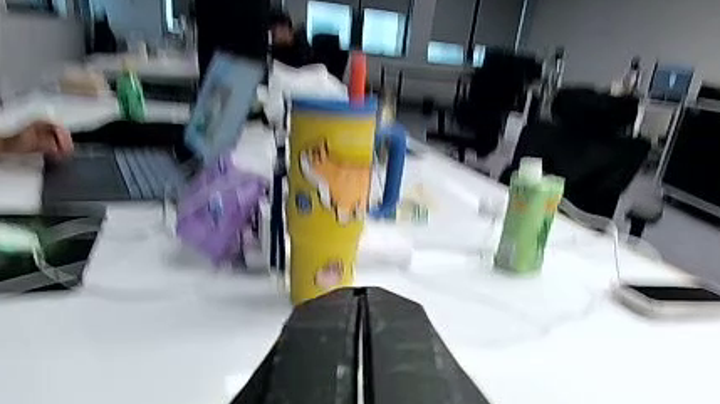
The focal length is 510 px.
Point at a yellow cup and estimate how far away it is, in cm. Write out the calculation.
Pixel: (333, 134)
Edges: (287, 201), (368, 204)
Apparent span = √((368 − 287)² + (204 − 201)²) = 81 px
True span ≈ 7.9 cm
Distance from the camera = focal length × true span / apparent span = 510 × 7.9 / 81 = 49.7 cm
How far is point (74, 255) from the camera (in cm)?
59.5
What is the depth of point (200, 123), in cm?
100.4
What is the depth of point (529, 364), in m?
0.47
